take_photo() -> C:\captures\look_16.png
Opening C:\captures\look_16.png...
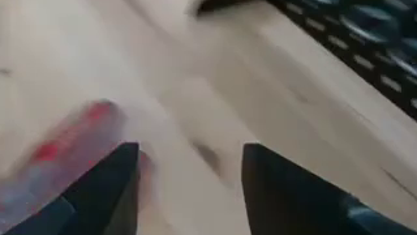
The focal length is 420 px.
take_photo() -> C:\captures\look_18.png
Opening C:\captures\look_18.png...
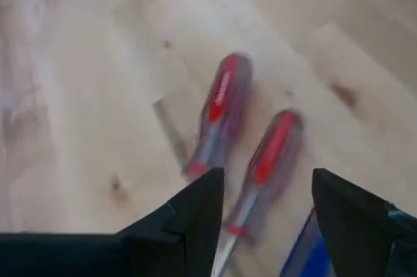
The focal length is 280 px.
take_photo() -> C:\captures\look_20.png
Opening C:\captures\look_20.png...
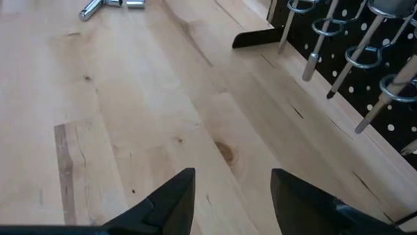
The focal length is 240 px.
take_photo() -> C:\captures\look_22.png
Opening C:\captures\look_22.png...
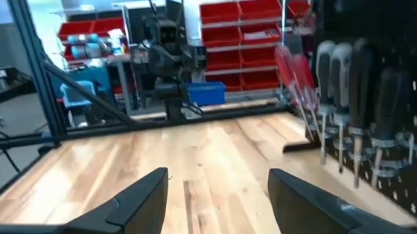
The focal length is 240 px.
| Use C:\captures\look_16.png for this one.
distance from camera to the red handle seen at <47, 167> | 24.0 cm. |
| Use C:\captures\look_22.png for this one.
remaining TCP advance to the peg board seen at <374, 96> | 16.4 cm. |
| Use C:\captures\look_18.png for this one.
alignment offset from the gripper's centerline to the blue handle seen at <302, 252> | Right 2.1 cm; down 5.8 cm. |
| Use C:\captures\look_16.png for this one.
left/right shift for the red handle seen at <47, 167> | Left 7.1 cm. |
